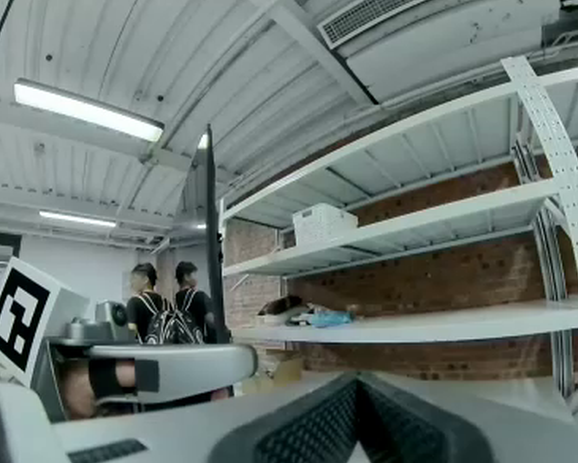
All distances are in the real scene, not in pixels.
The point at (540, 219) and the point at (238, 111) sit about 2.42 meters from each other.
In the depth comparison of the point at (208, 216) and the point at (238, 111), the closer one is the point at (208, 216).
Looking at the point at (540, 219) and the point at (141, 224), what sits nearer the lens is the point at (540, 219).
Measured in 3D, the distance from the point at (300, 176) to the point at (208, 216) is 0.73 meters.
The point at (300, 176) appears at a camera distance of 1.29 meters.
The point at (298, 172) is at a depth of 1.31 meters.
